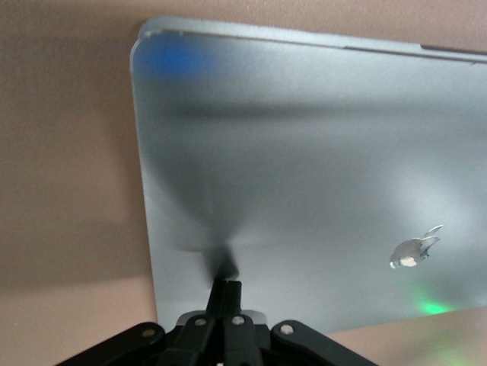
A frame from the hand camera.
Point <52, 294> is 0.000 m above the table.
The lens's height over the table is 0.134 m.
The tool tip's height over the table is 0.024 m.
